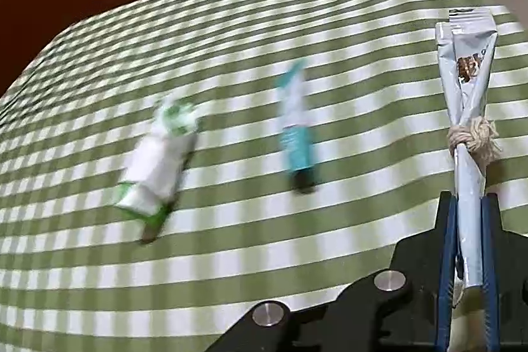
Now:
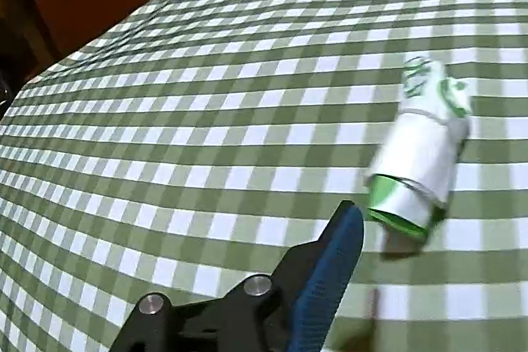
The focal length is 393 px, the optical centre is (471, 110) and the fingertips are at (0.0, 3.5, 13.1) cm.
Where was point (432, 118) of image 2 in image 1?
[157, 138]
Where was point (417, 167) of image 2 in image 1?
[142, 175]
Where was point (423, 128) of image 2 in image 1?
[149, 146]
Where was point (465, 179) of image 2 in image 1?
[189, 180]
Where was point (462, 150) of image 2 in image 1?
[189, 159]
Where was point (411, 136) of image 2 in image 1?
[141, 154]
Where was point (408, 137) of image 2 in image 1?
[140, 155]
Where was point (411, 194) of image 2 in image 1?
[139, 194]
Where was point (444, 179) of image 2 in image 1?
[166, 183]
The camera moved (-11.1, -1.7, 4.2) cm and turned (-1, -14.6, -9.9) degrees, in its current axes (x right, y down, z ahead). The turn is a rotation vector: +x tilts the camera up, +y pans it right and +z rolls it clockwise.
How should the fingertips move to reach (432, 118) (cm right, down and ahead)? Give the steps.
Match in image 1: (157, 138)
Lens distortion: too large to triangulate
Depth by eye ≈ 16.2 cm
Right of the camera = (x − centre x) × depth ÷ focal length = (432 − 471) × 16.2 ÷ 393 = -1.6 cm
Down from the camera = (y − centre y) × depth ÷ focal length = (118 − 110) × 16.2 ÷ 393 = 0.3 cm
From the fingertips = (right, down, depth) − fingertips = (-1.6, 0.3, 16.2) − (0.0, 3.5, 13.1) = (-1.6, -3.2, 3.1) cm
Would the fingertips close on that exact spot? no
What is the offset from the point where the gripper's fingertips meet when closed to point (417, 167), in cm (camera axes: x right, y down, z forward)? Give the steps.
Match in image 1: (142, 175)
Lens distortion: too large to triangulate
Depth by eye ≈ 14.6 cm
Right of the camera = (x − centre x) × depth ÷ focal length = (417 − 471) × 14.6 ÷ 393 = -2.0 cm
Down from the camera = (y − centre y) × depth ÷ focal length = (167 − 110) × 14.6 ÷ 393 = 2.1 cm
From the fingertips = (right, down, depth) − fingertips = (-2.0, 2.1, 14.6) − (0.0, 3.5, 13.1) = (-2.0, -1.4, 1.5) cm
Would the fingertips close on that exact spot? no
